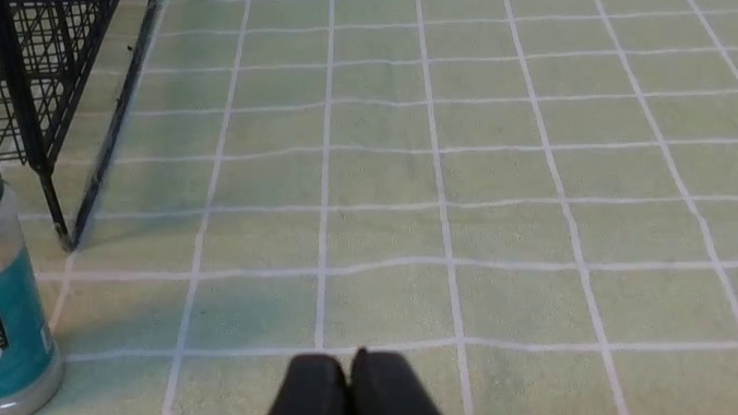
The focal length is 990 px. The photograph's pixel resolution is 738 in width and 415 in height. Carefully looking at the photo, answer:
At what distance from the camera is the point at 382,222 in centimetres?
39.8

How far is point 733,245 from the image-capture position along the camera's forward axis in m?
0.385

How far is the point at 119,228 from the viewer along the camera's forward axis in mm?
400

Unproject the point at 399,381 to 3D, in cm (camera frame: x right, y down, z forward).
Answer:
(0.3, 1.8, 10.6)

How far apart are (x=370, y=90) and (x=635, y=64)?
0.133m

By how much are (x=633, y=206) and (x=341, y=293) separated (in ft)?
0.413

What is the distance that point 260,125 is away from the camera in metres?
0.460

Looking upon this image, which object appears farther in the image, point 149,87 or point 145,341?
point 149,87

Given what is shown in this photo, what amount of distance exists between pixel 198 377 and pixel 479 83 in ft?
0.733

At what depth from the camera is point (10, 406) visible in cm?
31.7

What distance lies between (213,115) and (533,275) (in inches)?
7.11

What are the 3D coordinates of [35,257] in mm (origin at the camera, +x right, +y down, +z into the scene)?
(-132, 20, 387)

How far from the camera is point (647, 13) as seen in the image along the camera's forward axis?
544 mm

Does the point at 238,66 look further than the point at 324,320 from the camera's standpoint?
Yes

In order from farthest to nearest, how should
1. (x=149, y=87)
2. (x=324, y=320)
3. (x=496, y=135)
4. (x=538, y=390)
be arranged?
(x=149, y=87)
(x=496, y=135)
(x=324, y=320)
(x=538, y=390)

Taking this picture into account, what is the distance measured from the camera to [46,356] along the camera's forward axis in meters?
0.323

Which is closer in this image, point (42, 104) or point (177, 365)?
point (177, 365)

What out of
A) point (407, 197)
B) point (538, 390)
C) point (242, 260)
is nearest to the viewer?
point (538, 390)

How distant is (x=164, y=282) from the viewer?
1.224ft

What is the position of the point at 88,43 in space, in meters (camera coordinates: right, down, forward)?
(-0.127, -0.074, 0.441)

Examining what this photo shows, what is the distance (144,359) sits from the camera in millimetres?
341

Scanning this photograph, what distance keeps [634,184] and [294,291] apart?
15.1 cm

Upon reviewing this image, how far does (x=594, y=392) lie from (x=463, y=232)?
0.091 meters
